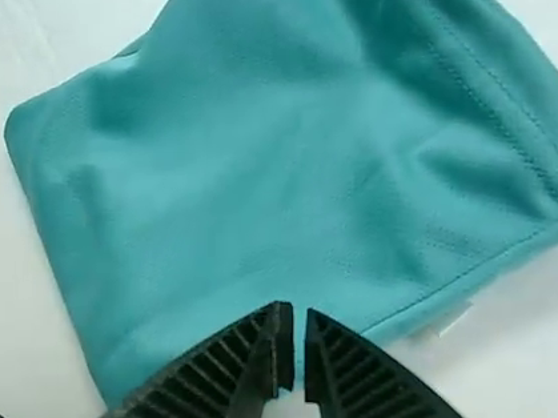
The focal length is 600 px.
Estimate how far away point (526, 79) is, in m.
0.162
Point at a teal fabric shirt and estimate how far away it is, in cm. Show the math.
Position in the image: (334, 133)
Endpoints: (64, 297), (521, 27)
Size in the image = sqrt((521 - 64)^2 + (297 - 27)^2) = 531 px
Real size ≈ 15.8 cm
Distance = focal length * real size / size in the image = 600 * 15.8 / 531 = 17.9 cm
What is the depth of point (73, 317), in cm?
18.6
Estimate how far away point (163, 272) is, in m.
0.173
